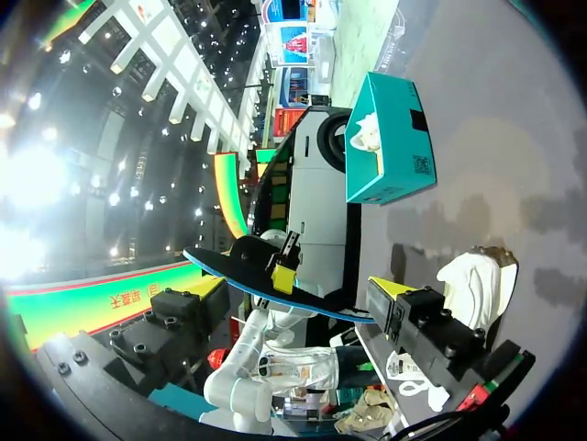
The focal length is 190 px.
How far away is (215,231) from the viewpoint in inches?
269.18

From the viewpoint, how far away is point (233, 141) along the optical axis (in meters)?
7.23

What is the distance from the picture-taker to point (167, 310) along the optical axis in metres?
0.06

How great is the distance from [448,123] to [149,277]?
6418 millimetres

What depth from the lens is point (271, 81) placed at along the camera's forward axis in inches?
279.81

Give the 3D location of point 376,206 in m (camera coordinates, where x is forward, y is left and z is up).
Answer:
(0.753, -0.322, 0.022)

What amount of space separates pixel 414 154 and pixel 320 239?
92.35 inches

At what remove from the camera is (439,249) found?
32.8 centimetres

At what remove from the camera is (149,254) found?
4.61 m

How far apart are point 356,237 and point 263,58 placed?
8.87 meters

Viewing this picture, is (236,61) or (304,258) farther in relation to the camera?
(236,61)

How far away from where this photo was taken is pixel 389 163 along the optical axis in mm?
352

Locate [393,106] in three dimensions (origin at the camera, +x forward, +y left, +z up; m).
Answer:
(0.368, -0.225, 0.247)

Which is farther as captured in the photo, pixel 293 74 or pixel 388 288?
pixel 293 74

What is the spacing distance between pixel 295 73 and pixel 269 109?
74.39 inches

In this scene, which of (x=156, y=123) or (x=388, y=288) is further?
(x=156, y=123)

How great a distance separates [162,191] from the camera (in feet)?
16.46

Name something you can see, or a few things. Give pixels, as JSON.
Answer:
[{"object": "shoe", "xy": [471, 277]}, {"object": "insole", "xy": [238, 277]}]
